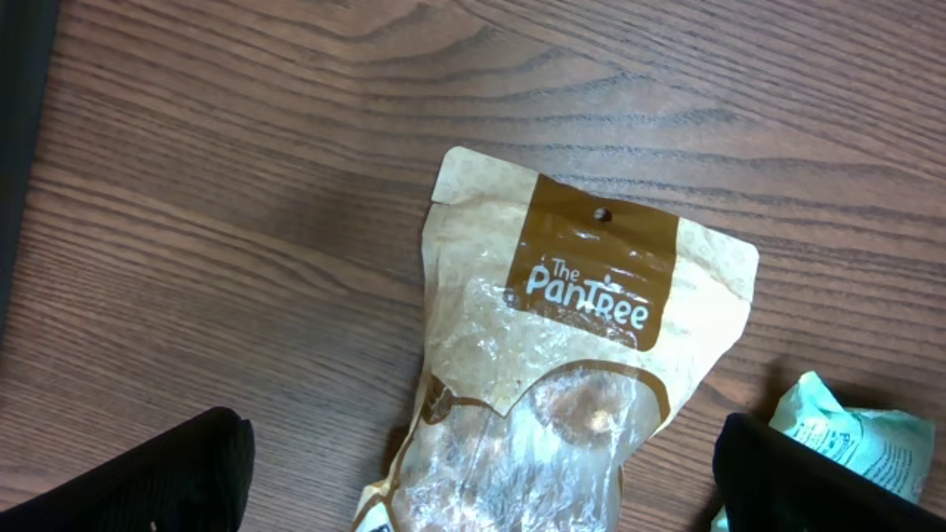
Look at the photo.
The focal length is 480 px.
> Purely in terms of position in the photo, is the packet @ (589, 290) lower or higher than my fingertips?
The packet @ (589, 290) is higher in the photo.
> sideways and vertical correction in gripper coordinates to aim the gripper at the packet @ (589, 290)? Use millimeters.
It's 49mm right and 27mm down in the gripper's frame.
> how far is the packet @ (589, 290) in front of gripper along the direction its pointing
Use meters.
Close to 0.110m.
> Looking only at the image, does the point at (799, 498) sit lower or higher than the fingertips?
In the image, the point at (799, 498) appears lower than the fingertips.
